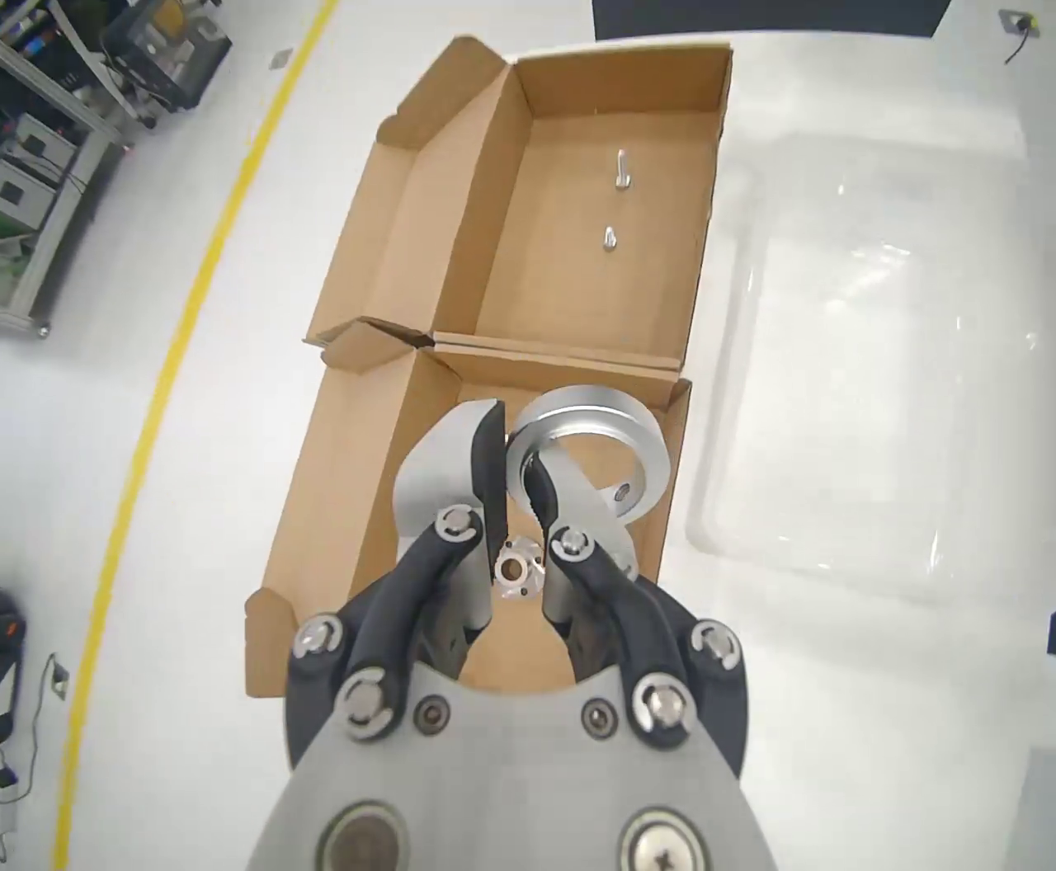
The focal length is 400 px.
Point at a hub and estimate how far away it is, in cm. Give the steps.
Location: (514, 572)
Edge pixels: (519, 537), (519, 598)
Span in pixels = 598 - 537 = 61 px
Real span ≈ 5.2 cm
Depth = focal length · real span / span in pixels = 400 · 5.2 / 61 = 34.1 cm
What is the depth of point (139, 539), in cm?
138.7
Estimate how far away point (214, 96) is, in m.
1.844
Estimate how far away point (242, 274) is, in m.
1.511
